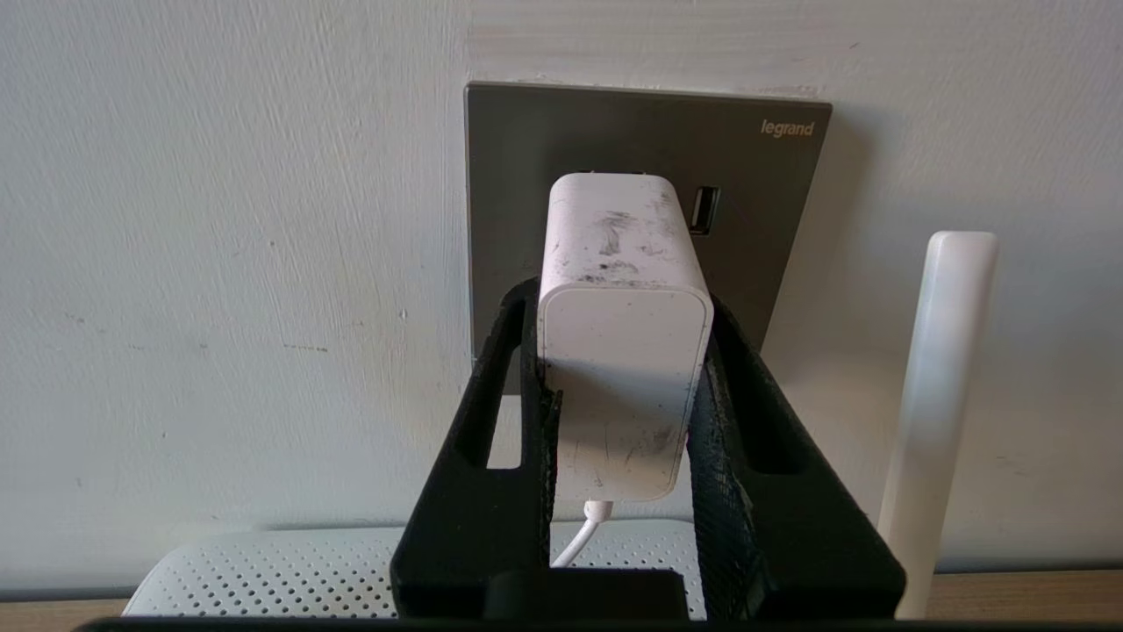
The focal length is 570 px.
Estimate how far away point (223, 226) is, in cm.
15.0
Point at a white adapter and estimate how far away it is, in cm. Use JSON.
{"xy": [625, 308], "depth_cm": 9.5}
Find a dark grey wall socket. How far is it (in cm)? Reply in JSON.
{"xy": [731, 146], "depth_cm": 13.6}
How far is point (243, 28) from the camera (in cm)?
12.7
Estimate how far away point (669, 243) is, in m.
0.10
